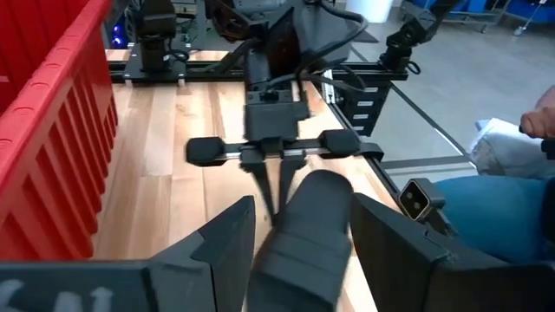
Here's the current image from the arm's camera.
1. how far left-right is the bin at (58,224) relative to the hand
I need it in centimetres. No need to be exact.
Approximately 18 cm to the left.
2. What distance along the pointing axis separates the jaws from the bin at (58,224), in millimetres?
Around 83 mm forward.
